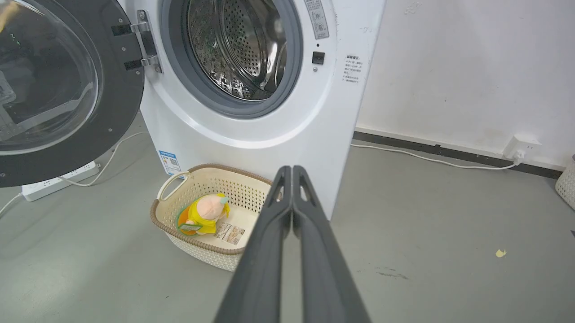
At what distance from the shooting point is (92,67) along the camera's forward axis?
0.42 m

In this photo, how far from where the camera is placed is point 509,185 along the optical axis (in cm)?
84.4

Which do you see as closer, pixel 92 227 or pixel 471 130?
pixel 92 227

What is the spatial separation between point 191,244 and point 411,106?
3.094ft

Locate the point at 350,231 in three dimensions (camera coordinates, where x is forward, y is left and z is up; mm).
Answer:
(683, -197, -225)

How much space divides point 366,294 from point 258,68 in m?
0.82

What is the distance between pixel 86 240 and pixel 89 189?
245 millimetres

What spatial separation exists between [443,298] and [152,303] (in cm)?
70.6

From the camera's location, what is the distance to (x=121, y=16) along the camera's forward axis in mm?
449

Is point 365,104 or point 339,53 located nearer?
point 339,53

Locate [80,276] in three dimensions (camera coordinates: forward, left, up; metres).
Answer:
(0.546, 0.537, -0.307)

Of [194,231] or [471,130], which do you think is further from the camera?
[471,130]

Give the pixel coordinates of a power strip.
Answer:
[57, 182]

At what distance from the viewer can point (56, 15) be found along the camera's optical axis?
35.3 centimetres

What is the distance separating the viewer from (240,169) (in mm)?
658

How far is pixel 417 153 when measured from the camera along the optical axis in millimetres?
1000

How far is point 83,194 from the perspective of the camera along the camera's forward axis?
2.524ft

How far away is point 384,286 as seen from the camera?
1.818 feet
